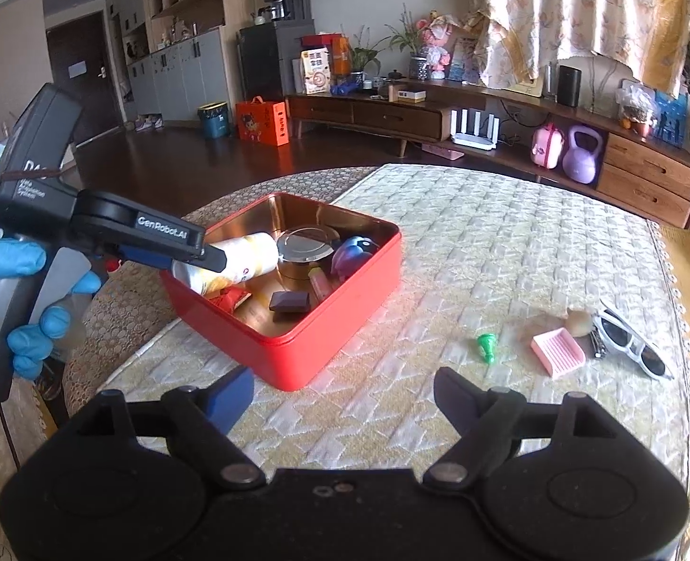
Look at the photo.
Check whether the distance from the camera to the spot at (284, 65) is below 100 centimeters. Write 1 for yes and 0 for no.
0
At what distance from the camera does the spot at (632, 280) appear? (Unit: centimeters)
34.6 centimeters.
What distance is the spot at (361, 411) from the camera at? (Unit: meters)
0.255 meters.
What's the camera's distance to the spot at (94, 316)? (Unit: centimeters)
36.2 centimeters.
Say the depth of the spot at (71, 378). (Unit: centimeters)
28.5 centimeters.
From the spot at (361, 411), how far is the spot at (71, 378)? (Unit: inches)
12.2 inches.
